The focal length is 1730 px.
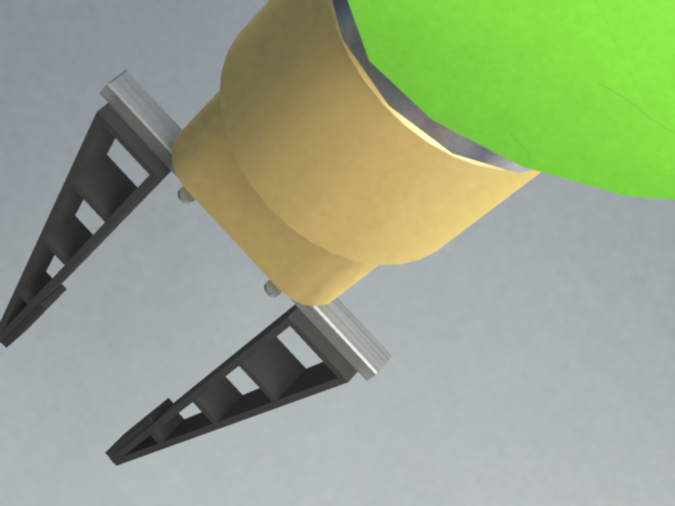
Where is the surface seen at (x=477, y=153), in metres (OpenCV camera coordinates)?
(0.030, -0.021, 0.368)

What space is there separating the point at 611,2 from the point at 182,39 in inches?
19.09

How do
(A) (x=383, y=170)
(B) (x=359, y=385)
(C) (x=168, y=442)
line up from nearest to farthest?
(A) (x=383, y=170), (C) (x=168, y=442), (B) (x=359, y=385)

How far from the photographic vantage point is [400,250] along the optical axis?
1.348 ft

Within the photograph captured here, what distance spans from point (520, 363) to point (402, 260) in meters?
0.299

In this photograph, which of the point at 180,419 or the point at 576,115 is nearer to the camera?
the point at 576,115

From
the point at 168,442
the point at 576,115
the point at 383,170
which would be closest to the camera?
the point at 576,115

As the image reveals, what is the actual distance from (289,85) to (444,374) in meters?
0.335

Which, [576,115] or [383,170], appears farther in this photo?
[383,170]

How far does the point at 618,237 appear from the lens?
0.728 meters

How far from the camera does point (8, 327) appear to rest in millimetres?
554

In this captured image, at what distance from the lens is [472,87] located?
34.0 cm

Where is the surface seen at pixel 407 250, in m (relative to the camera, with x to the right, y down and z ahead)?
(0.017, -0.001, 0.411)

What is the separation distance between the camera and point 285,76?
1.270 feet

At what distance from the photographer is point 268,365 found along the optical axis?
0.498 meters

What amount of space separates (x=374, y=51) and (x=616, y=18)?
0.182ft

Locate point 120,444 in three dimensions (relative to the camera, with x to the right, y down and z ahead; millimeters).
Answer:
(-70, 62, 557)

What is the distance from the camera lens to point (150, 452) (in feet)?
1.800

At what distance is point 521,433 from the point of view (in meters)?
0.696

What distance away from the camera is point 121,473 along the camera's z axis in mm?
690

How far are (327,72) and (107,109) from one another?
0.362ft

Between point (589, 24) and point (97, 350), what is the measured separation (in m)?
0.436

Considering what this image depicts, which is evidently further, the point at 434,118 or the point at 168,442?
the point at 168,442
